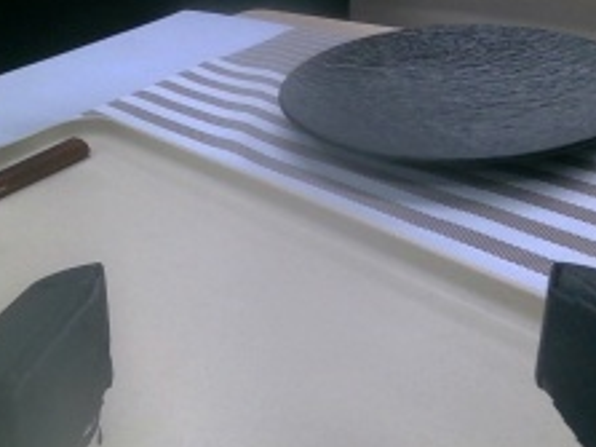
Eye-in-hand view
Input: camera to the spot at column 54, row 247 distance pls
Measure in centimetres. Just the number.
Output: 27.9
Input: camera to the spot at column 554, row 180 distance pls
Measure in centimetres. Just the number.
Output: 29.1
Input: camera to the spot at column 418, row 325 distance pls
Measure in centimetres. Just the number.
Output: 21.2
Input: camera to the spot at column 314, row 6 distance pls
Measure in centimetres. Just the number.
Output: 129.4
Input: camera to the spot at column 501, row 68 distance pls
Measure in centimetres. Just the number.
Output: 39.5
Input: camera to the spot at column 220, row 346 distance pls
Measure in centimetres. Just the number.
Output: 21.3
